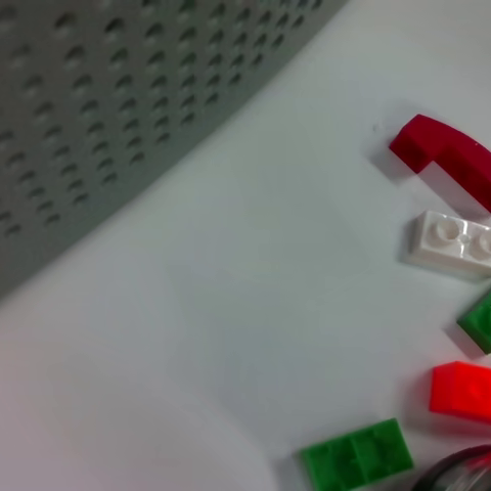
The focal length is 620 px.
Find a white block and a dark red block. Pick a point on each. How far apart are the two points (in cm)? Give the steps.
White block: pixel (452, 244), depth ≈ 22.4 cm
Dark red block: pixel (427, 140), depth ≈ 23.0 cm
Gap in the image plane ≈ 3.9 cm
Depth gap = 23.0 − 22.4 = 0.6 cm
Straight-line distance = √(gap in the image plane² + depth gap²) = √(3.9² + 0.6²) = 3.9 cm
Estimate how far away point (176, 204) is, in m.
0.228
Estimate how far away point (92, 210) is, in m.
0.195
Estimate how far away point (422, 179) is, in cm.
24.2
